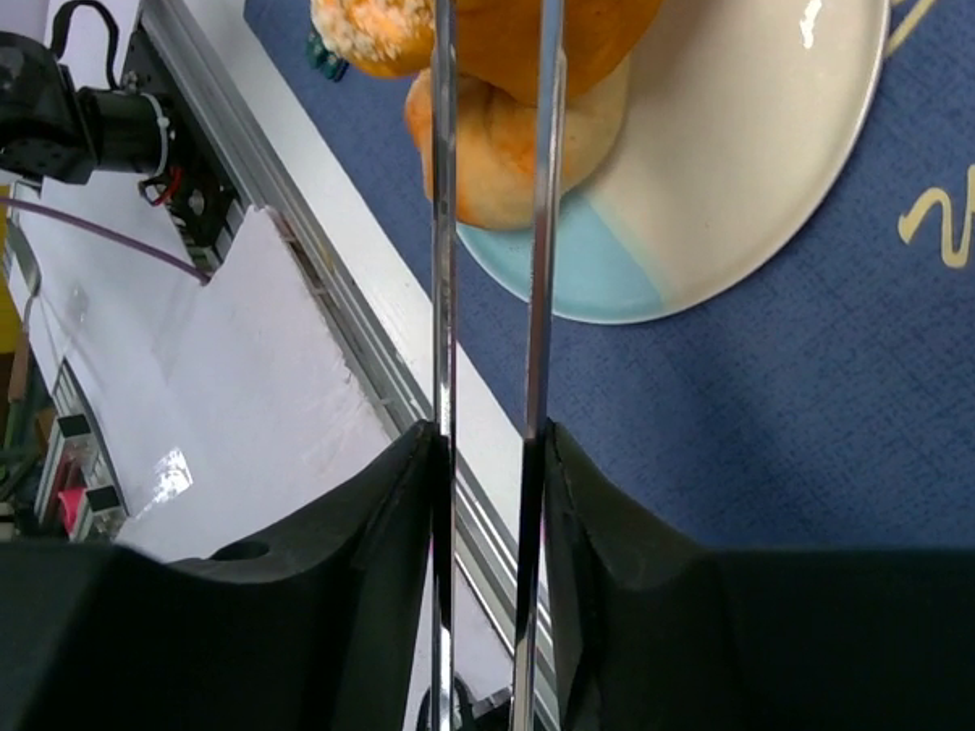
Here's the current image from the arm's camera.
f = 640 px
Input: The plate located at (755, 63) and the sugar-crusted orange bun located at (372, 10), which one is more close to the robot fingers?
Output: sugar-crusted orange bun
Input: How far forward until the jaws are level with the small golden round roll located at (493, 123) (inches)?
Output: 6.0
